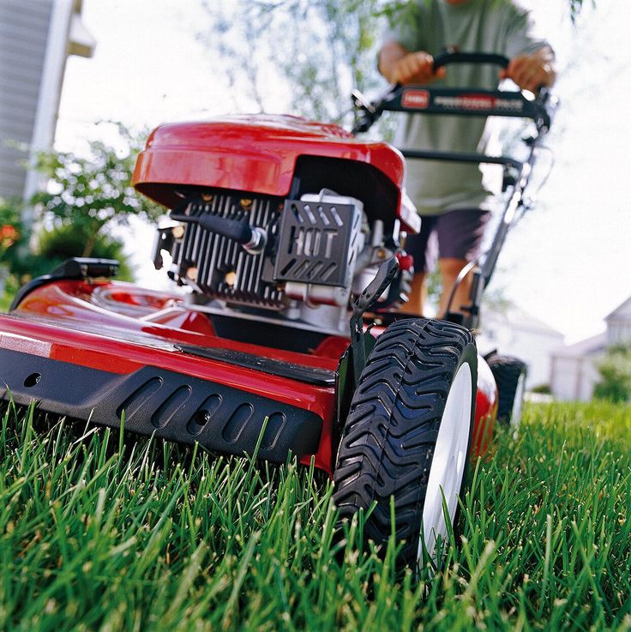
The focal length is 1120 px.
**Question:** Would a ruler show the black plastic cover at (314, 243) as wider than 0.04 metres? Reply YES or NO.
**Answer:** YES

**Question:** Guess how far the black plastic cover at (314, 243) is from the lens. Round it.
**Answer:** roughly 1.3 metres

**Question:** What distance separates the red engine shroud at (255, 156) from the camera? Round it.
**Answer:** roughly 1.3 metres

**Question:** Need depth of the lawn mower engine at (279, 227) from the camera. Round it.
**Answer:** roughly 1.3 metres

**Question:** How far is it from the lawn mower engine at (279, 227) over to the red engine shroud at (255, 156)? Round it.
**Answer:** roughly 0.1 metres

